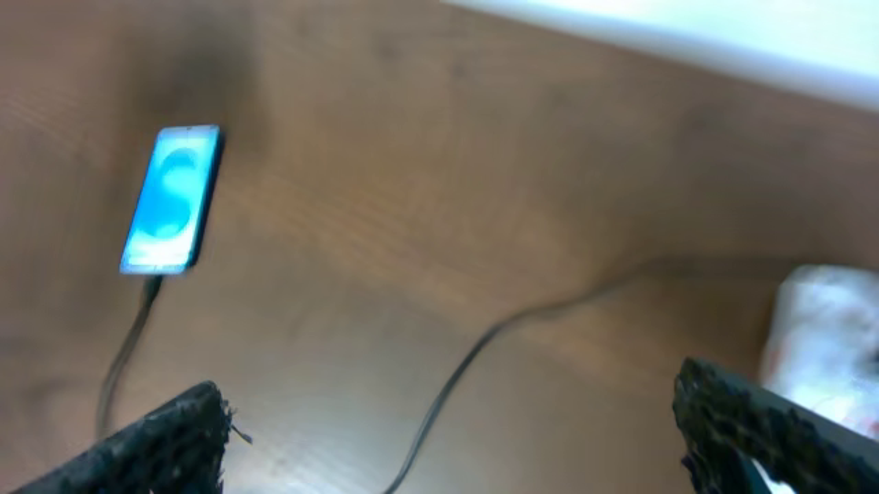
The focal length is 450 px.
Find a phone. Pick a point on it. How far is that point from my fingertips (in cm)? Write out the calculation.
Where the fingertips would meet: pixel (434, 408), depth ≈ 9.5 cm
Phone: pixel (160, 253), depth ≈ 43.3 cm
Forward = object depth - fingertip depth = 43.3 - 9.5 = 33.8 cm
Right of the fingertips ≈ -26.9 cm
Down from the fingertips ≈ -2.7 cm
Straight-line distance = √(forward² + right² + down²) = √(33.8² + (-26.9)² + (-2.7)²) = 43.3 cm
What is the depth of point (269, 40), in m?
0.53
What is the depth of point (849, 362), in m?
0.30
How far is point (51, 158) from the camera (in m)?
0.50
